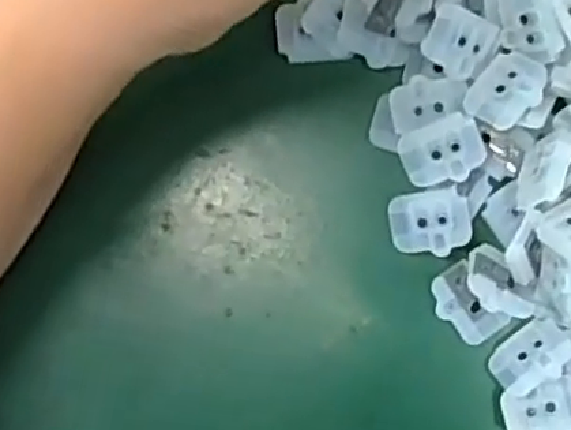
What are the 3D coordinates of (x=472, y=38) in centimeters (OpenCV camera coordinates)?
(4.9, -4.6, 21.1)

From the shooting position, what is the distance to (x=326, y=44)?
0.732 feet

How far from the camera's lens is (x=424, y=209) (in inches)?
8.48

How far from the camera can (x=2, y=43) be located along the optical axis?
0.552 feet

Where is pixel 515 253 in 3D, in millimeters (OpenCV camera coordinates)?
(59, 10, 202)

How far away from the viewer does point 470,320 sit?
218mm

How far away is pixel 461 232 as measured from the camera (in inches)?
8.44

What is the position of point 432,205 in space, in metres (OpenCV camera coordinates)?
(0.039, -0.003, 0.215)

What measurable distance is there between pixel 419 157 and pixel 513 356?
0.195 ft

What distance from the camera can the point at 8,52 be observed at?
169 millimetres

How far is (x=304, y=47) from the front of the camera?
22.5 cm

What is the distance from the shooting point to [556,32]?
0.663ft

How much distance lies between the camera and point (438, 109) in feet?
0.71
